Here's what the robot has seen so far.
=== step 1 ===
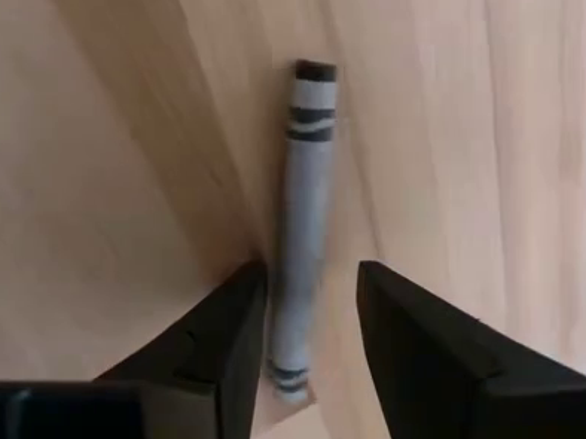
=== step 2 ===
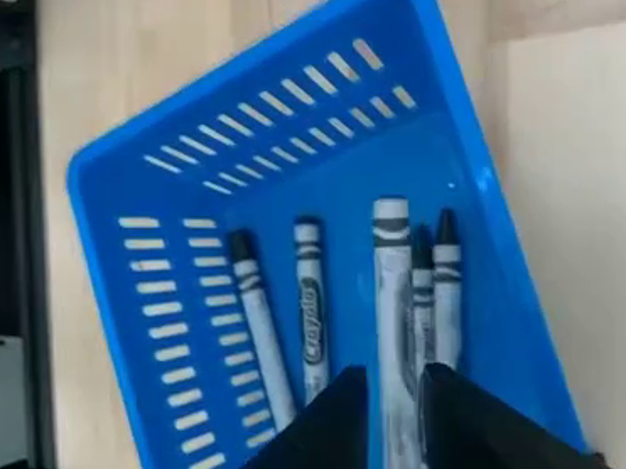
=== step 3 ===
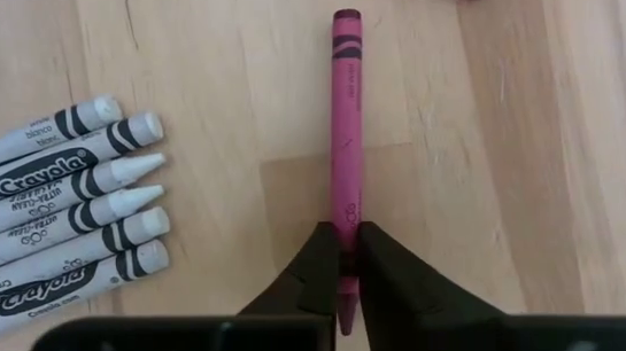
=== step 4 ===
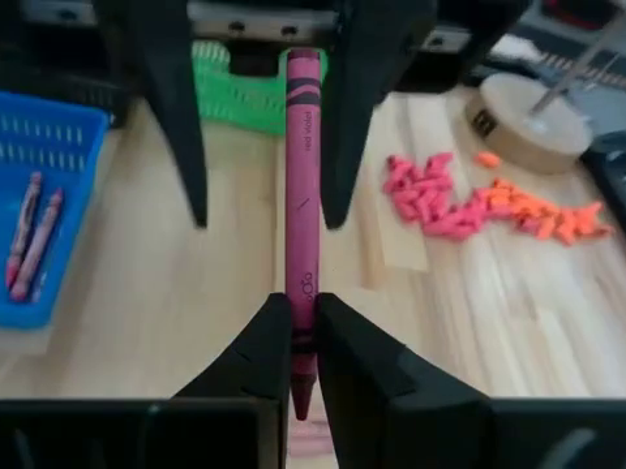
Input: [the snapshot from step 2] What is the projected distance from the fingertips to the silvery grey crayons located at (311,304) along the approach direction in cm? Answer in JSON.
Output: {"estimate_cm": 7.1}
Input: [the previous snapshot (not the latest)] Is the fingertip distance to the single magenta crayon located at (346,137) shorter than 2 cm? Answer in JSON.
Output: {"estimate": false}
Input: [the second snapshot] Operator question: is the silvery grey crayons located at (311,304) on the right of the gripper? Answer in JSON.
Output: {"estimate": false}
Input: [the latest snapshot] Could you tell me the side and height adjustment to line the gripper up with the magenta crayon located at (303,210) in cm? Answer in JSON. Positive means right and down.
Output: {"right_cm": -0.2, "down_cm": -2.7}
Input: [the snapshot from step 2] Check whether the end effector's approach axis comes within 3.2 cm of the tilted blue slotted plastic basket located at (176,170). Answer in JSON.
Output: {"estimate": false}
